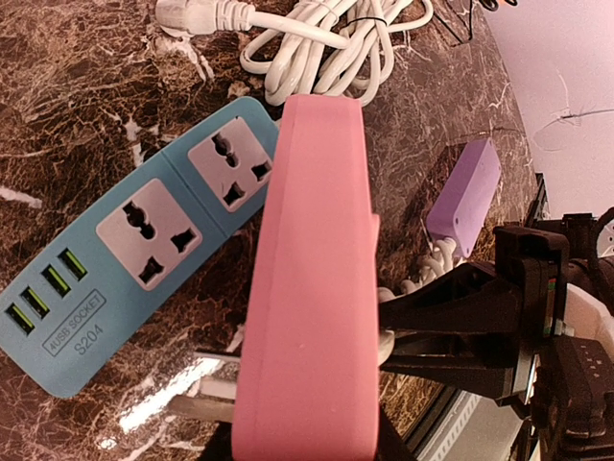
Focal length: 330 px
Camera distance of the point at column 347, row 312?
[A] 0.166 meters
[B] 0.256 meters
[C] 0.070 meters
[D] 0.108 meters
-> C
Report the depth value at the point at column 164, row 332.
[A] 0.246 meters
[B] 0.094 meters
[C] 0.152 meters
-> C
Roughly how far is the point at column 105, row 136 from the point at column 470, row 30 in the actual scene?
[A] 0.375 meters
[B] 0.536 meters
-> B
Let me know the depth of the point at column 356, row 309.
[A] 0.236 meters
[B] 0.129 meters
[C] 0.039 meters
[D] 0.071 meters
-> D
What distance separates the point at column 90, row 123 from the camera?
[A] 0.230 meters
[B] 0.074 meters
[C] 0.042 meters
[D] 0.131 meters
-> D
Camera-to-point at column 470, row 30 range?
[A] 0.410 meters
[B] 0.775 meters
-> A
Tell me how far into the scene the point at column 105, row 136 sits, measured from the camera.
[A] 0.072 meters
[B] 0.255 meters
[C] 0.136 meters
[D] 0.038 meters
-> C
